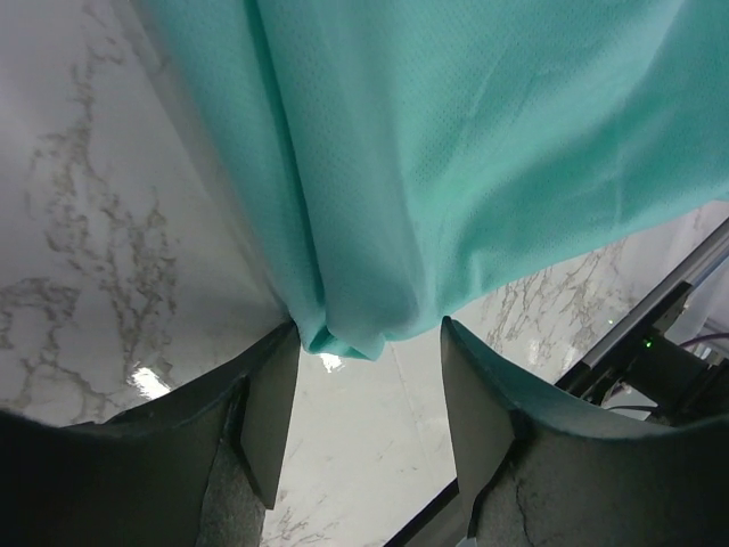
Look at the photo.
1. Along the viewing direction, how far away is pixel (34,258) in inches?
3.7
2. Which has the larger depth value, pixel (483,185) or pixel (9,406)?
pixel (483,185)
3. the depth at pixel (690,176) in inches?
6.5
4. Please tell me whether pixel (417,499) or pixel (272,215) is farther from the camera.
pixel (417,499)
5. How far away from the viewer does pixel (248,91) sit in inches?
3.7
6. Distance of pixel (248,91) relative to pixel (483,185) in inches?
3.8
